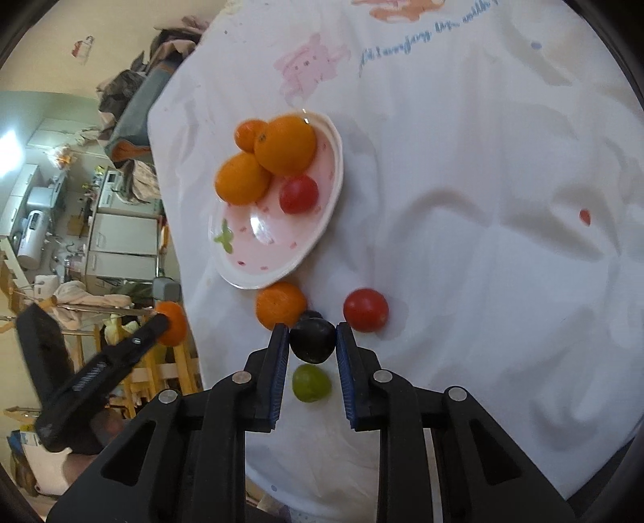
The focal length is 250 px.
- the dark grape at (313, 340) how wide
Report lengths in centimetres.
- About 2.3 centimetres across.
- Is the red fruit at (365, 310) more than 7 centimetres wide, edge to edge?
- no
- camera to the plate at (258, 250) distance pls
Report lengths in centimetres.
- About 26.4 centimetres from the camera.
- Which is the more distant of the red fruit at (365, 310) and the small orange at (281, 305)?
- the small orange
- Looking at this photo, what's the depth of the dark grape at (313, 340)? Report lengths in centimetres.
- The camera is 11.6 centimetres from the dark grape at (313, 340).
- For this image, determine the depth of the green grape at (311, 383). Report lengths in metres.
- About 0.177 metres from the camera.
